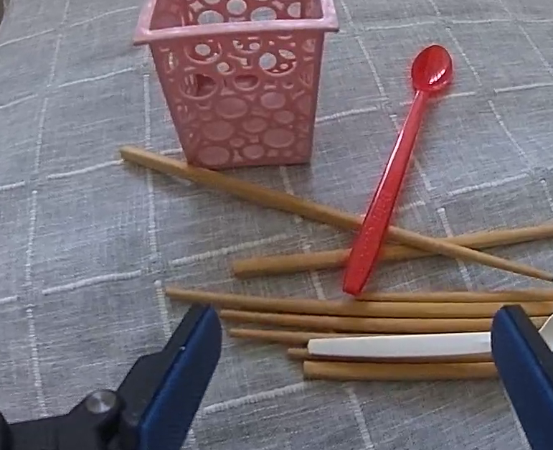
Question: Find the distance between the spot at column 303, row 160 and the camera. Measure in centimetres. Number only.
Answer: 21.4

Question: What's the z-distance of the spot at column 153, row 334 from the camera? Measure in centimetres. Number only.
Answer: 17.9

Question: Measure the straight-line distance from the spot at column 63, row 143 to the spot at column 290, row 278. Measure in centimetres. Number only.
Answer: 14.5

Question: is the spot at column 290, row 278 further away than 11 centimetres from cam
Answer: Yes

